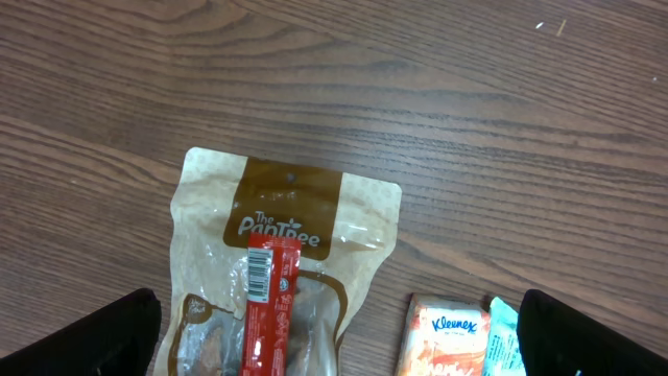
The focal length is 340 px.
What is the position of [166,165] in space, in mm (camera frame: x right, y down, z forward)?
(-121, -17, 242)

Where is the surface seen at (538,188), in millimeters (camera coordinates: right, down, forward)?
(150, 0, 250)

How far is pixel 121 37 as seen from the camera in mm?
240

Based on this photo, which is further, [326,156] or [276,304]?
[326,156]

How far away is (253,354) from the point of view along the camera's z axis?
210mm

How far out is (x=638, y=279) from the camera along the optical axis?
25.3cm

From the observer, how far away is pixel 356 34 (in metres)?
0.24

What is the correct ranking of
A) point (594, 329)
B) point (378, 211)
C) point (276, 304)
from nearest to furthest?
point (594, 329)
point (276, 304)
point (378, 211)

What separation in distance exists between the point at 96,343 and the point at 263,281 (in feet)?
0.48

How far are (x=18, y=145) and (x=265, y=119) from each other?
17.7 centimetres

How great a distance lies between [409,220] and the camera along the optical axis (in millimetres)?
248

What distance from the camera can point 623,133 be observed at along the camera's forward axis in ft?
0.82

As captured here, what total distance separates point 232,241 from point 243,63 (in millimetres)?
127

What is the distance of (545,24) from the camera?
248mm

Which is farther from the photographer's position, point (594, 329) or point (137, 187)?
point (137, 187)

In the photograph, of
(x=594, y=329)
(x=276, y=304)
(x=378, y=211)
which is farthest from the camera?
(x=378, y=211)

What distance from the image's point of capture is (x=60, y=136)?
0.787 ft

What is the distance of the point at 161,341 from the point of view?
23.7 cm

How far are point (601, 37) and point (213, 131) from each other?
294mm

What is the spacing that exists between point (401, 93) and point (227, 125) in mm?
128

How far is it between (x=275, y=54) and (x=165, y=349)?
0.22 meters

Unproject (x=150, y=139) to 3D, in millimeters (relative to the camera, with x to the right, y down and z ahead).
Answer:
(-132, -36, 242)
